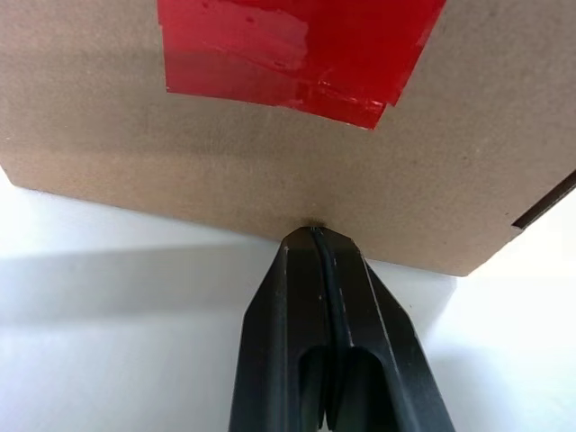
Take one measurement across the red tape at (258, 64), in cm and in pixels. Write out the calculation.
True size ≈ 4.4 cm
Endpoints: (165, 64), (415, 64)
Size in pixels = 415 - 165 = 250 px
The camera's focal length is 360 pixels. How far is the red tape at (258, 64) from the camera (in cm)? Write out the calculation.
Distance from the camera = focal length * true size / size in pixels = 360 * 4.4 / 250 = 6.3 cm
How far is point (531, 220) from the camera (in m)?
0.080
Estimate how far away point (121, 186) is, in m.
0.095
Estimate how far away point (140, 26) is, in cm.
6.0
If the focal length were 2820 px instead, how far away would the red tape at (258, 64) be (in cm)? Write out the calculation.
Distance from the camera = focal length * true size / size in pixels = 2820 * 4.4 / 250 = 49.6 cm
